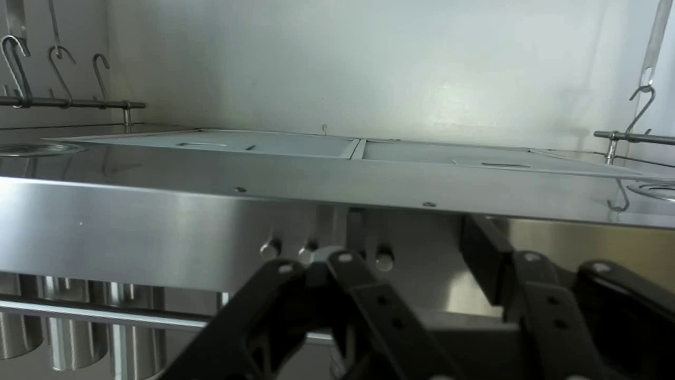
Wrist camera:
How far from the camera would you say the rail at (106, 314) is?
0.220 metres
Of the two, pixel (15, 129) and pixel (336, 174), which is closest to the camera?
pixel (336, 174)
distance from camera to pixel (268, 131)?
0.663 metres
